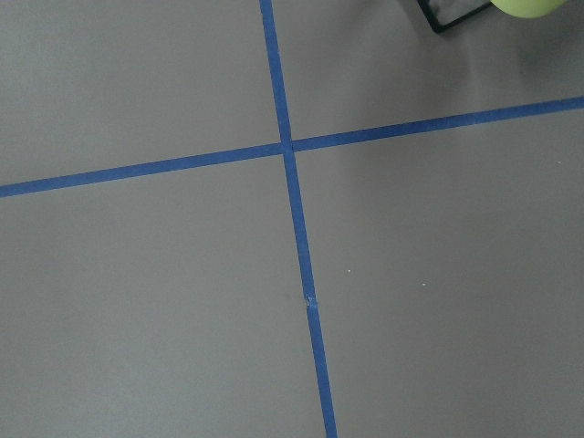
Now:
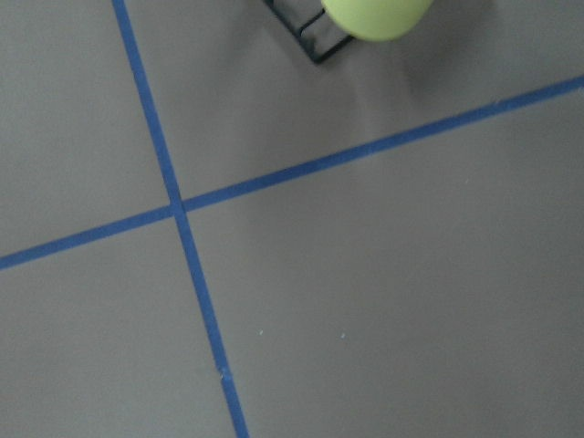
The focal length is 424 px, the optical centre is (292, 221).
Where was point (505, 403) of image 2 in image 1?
[521, 410]
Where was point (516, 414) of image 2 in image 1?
[530, 422]
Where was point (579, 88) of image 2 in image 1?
out of view
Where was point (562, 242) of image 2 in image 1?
out of view
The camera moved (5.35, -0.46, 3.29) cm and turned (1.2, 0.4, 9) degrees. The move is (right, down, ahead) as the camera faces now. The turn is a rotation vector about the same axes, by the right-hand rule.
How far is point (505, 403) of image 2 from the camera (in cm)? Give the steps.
In image 1: (521, 410)
Lens distortion: small
Without the rotation = (521, 410) rotated by (-1.2, -0.4, -9) degrees = (547, 382)
Parallax in x = 547 - 505 = 42 px
Pixels from centre = 547 - 292 = 255 px
Depth = (focal length * move right - pixels from centre * move ahead) / parallax = (424 * 5.35 - 255 * 3.29) / 42 = (2268.4 - 838.95) / 42 = 1429.45 / 42 = 34.0 cm
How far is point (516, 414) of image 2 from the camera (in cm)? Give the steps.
In image 1: (530, 422)
Lens distortion: small
Without the rotation = (530, 422) rotated by (-1.2, -0.4, -9) degrees = (558, 392)
Parallax in x = 558 - 516 = 42 px
Pixels from centre = 558 - 292 = 266 px
Depth = (focal length * move right - pixels from centre * move ahead) / parallax = (424 * 5.35 - 266 * 3.29) / 42 = (2268.4 - 875.14) / 42 = 1393.26 / 42 = 33.2 cm
